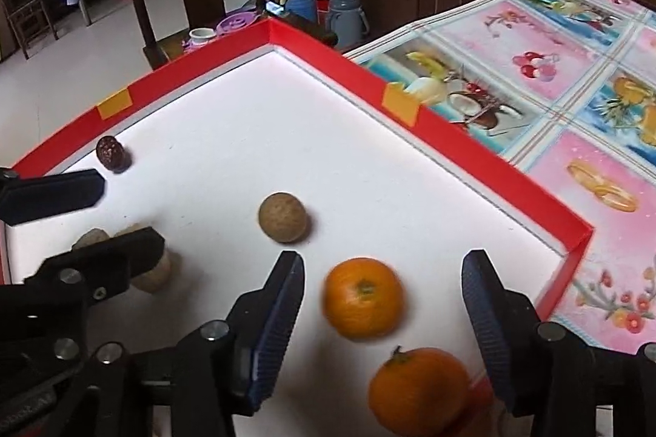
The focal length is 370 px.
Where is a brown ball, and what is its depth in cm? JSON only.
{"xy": [282, 216], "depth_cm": 15.5}
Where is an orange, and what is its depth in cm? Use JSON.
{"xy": [420, 391], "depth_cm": 10.1}
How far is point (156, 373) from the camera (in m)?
0.063
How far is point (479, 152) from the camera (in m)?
0.181
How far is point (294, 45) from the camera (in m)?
0.255
